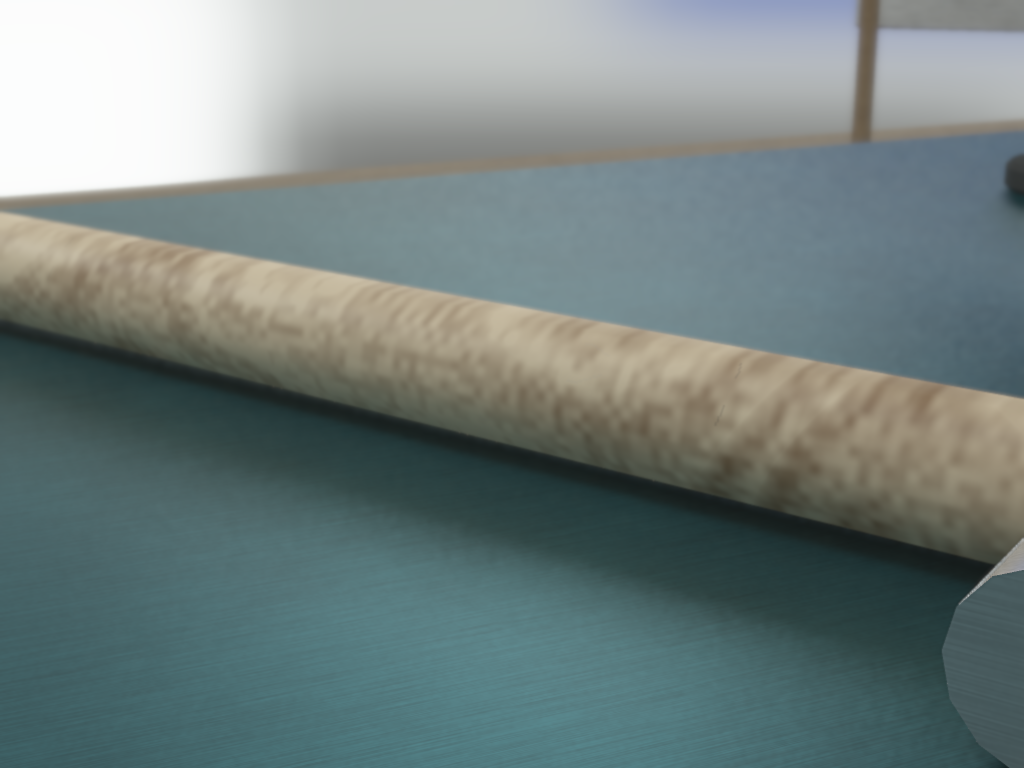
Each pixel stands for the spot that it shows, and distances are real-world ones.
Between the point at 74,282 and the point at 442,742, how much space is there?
0.584 feet

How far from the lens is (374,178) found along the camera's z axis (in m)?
4.685

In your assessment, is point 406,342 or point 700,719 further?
point 406,342

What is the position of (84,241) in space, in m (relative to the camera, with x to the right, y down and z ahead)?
(-0.093, -0.031, 0.325)

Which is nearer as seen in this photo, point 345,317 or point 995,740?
point 995,740

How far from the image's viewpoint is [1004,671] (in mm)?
167

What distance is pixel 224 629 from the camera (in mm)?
204

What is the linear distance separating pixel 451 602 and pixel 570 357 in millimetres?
55

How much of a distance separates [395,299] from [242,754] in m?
0.118

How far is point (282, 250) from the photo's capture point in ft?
1.398

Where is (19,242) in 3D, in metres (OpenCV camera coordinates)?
(-0.110, -0.032, 0.333)

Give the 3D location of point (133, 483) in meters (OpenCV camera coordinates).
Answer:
(-0.065, 0.017, 0.256)

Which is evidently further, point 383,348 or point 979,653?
point 383,348

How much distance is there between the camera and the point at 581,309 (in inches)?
14.29

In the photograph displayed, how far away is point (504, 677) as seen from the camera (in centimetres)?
19.1

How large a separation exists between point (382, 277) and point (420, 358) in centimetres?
13.3

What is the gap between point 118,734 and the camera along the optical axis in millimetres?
179

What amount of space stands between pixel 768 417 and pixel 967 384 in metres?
0.095

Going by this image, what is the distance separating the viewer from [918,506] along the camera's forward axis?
21.5 cm

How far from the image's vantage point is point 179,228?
0.455 meters

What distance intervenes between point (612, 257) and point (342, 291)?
0.483 ft
